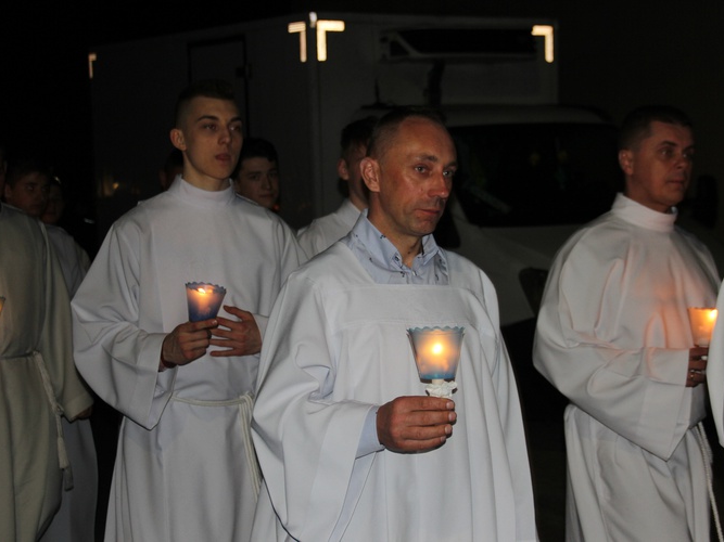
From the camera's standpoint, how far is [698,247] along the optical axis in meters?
6.04

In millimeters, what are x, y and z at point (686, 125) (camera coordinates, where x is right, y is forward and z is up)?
(1544, 5870, 695)

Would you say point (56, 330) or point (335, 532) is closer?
point (335, 532)

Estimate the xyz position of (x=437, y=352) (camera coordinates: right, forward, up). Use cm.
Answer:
(22, 353, -23)

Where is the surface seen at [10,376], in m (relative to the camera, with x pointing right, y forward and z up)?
(-1.78, 6.30, -0.54)

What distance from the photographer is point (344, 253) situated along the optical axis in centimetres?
408

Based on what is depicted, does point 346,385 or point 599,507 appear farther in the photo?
point 599,507

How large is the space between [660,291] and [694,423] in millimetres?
649

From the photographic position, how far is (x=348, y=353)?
389cm

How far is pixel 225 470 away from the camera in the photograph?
5.52m

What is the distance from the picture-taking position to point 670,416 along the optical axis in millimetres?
5361

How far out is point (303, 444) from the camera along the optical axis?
12.3 ft

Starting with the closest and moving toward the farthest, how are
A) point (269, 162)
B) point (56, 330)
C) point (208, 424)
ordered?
point (208, 424)
point (56, 330)
point (269, 162)

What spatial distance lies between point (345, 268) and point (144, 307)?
1813 millimetres

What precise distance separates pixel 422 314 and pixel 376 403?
13.0 inches

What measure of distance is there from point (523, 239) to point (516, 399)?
6403mm

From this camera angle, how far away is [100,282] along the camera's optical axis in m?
5.62

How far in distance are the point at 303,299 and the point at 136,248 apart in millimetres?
1885

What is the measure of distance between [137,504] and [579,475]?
2.02m

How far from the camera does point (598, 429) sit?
225 inches

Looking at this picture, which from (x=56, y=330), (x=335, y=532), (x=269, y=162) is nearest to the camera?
(x=335, y=532)

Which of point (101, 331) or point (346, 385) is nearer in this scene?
point (346, 385)

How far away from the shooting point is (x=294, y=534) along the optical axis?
3790 mm
